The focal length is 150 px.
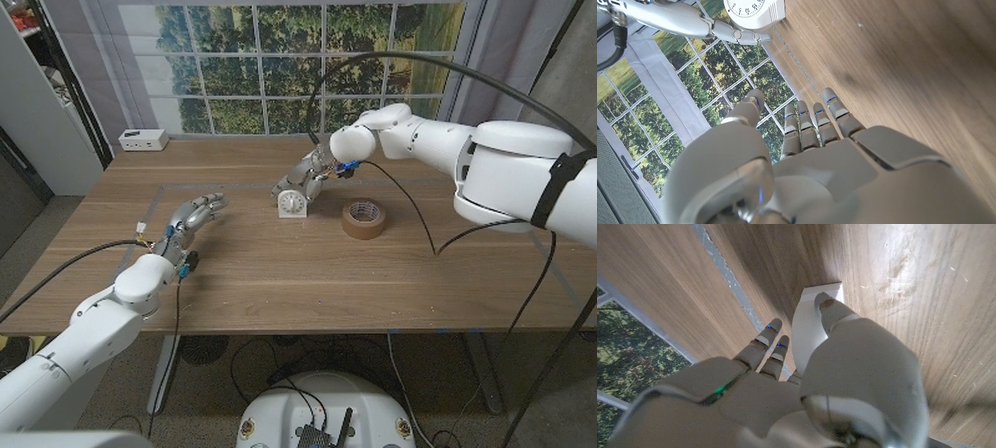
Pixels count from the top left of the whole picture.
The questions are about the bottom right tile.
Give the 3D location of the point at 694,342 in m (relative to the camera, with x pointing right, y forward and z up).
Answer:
(-0.237, 0.360, -0.015)

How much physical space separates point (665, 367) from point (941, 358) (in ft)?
1.76

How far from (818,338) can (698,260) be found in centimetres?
18.6

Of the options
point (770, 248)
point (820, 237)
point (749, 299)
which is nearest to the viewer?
point (820, 237)

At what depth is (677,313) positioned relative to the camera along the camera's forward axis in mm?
299

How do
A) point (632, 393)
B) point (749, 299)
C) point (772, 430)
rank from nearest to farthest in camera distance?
1. point (772, 430)
2. point (749, 299)
3. point (632, 393)

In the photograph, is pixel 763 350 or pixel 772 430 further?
pixel 763 350

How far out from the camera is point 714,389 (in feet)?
0.20

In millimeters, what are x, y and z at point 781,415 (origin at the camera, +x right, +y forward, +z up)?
(-6, 58, -29)

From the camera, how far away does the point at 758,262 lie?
0.18 meters

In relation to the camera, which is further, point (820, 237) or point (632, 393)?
point (632, 393)

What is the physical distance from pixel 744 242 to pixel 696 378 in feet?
0.51

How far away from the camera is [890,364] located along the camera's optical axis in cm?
5.4

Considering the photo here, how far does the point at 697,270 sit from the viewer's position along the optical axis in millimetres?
216

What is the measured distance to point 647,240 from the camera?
0.681 ft

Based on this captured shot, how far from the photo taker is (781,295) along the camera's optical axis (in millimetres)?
202

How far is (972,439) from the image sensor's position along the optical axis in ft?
1.00

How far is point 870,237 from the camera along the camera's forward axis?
0.442 feet

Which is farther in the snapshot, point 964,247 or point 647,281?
point 647,281

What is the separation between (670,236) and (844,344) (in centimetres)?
24.3

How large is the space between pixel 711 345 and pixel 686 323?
0.06 metres

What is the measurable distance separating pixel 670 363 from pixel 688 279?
0.820 ft

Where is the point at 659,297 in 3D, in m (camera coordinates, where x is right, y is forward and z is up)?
(-0.241, 0.280, 0.063)
